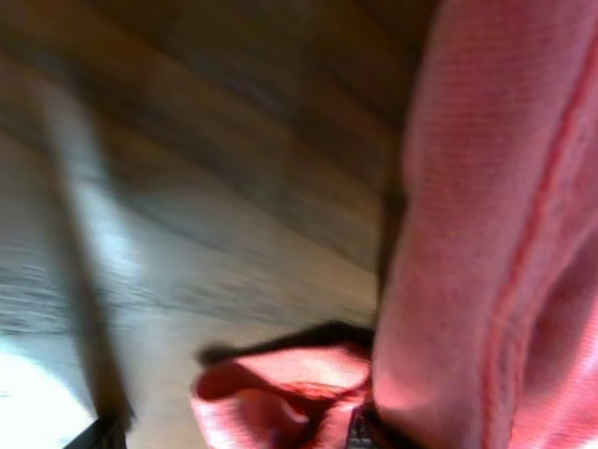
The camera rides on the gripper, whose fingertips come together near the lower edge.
fingertip distance (the red cloth @ column 541, row 350) - 2.4 in
